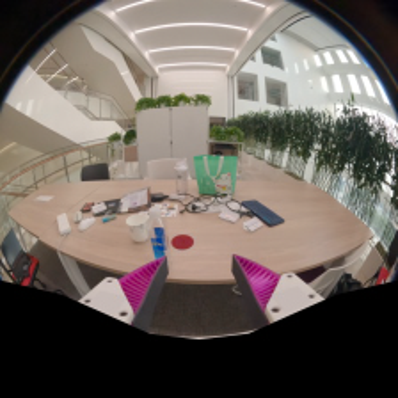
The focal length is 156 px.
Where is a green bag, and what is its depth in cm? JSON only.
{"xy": [217, 173], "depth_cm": 96.8}
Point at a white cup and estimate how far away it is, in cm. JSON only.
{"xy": [139, 228], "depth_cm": 55.0}
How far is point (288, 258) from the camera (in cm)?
48.9
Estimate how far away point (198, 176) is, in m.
1.01
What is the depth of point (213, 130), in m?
3.24
